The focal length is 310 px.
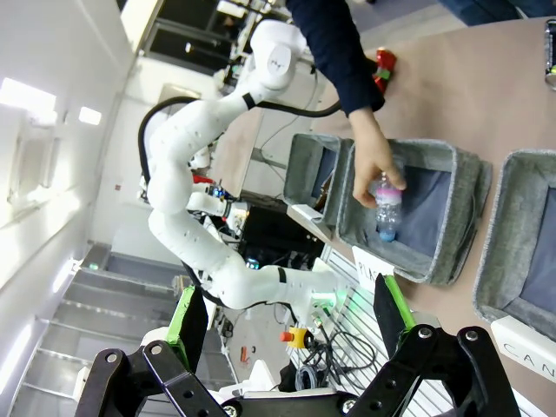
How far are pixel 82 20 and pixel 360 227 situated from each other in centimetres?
364.3

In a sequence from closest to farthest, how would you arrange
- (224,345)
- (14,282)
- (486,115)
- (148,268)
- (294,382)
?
(486,115) < (294,382) < (14,282) < (224,345) < (148,268)

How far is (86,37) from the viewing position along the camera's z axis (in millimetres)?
2796

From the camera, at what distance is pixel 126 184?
215.50 inches

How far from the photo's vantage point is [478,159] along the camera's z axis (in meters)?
0.44

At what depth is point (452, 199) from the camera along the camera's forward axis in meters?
0.41

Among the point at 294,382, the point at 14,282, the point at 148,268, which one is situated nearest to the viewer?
the point at 294,382

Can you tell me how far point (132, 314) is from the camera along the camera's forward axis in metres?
4.22

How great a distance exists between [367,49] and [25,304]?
14.345 feet

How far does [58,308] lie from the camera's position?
3.54 m

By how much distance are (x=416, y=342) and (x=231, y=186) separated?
206.6cm

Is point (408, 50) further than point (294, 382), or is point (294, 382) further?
point (294, 382)

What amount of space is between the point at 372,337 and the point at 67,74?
12.088ft

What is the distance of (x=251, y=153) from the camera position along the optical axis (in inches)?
75.49

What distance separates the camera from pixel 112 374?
8.3 centimetres

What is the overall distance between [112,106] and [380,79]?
535.5 cm

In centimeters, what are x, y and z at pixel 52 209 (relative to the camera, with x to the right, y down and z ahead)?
(-277.4, -6.3, 319.6)

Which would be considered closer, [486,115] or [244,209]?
[486,115]

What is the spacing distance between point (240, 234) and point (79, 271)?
4.07 metres

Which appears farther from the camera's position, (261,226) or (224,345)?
(224,345)

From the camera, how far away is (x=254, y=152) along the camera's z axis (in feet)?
6.36

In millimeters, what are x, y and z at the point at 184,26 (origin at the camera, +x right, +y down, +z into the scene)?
(-1744, -3507, 4989)

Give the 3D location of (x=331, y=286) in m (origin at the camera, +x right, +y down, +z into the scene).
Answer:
(0.170, 0.228, 0.986)
